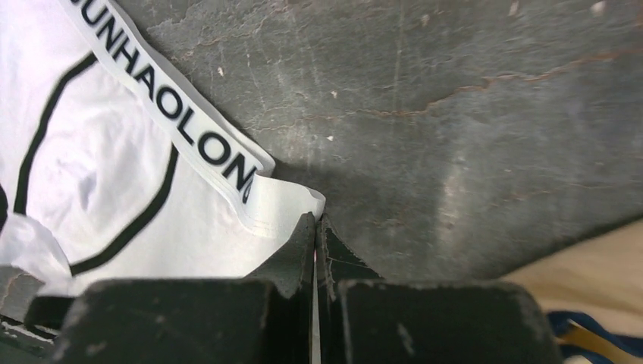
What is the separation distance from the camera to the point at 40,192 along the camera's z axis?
0.244 meters

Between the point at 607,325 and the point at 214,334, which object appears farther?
the point at 607,325

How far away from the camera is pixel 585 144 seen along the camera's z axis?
0.149m

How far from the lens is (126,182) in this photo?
22.0cm

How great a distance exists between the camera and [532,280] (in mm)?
151

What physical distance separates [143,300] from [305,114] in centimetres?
16.2

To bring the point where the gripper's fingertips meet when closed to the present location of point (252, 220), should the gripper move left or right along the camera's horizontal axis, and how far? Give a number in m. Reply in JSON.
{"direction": "left", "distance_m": 0.034}

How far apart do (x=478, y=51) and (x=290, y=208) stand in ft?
0.388

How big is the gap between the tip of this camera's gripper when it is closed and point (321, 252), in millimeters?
51

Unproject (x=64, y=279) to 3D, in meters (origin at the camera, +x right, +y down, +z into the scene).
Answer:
(-0.197, 0.074, 0.251)

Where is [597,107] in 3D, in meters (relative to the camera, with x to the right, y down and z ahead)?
(0.125, -0.034, 0.146)

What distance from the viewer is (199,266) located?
0.206 meters

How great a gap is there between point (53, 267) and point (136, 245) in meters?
0.085

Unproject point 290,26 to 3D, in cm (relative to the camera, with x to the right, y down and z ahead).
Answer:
(-1.6, -8.7, 18.2)

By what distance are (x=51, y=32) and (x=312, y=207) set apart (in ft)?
0.748

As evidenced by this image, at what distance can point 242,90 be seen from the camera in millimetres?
195

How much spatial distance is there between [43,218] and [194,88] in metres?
0.162

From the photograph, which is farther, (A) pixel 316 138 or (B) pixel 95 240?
(B) pixel 95 240

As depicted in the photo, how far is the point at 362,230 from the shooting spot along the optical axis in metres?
0.185

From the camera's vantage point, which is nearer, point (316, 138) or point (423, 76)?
point (423, 76)

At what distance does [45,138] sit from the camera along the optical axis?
23.6 cm

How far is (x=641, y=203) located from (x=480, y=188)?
6.6cm

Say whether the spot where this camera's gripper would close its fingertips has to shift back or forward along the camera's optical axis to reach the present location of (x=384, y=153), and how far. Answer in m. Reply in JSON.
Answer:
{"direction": "forward", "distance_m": 0.027}

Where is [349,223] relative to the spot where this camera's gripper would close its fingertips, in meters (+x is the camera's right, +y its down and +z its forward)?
(0.019, 0.006, 0.037)

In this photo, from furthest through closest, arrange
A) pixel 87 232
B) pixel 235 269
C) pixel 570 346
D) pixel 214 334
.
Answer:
pixel 87 232 > pixel 235 269 > pixel 570 346 > pixel 214 334

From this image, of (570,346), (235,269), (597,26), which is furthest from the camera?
(235,269)

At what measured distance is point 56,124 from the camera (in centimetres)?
23.2
